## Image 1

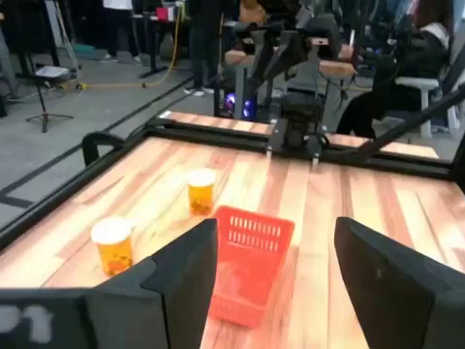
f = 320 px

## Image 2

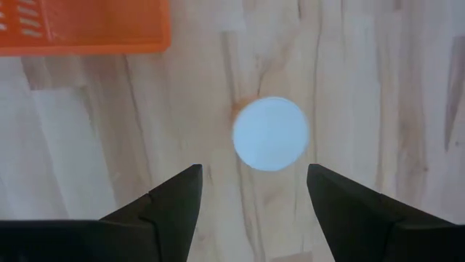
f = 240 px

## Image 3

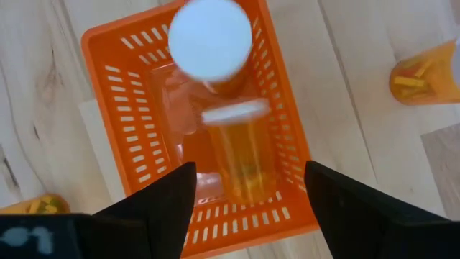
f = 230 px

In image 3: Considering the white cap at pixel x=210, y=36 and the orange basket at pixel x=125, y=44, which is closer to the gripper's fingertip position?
The white cap.
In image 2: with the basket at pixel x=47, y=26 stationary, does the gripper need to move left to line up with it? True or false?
True.
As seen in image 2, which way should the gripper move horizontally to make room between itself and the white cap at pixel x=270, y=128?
Left.
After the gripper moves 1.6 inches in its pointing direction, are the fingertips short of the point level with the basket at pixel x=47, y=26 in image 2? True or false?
True.
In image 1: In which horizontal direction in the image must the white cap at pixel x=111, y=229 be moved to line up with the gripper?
Right.
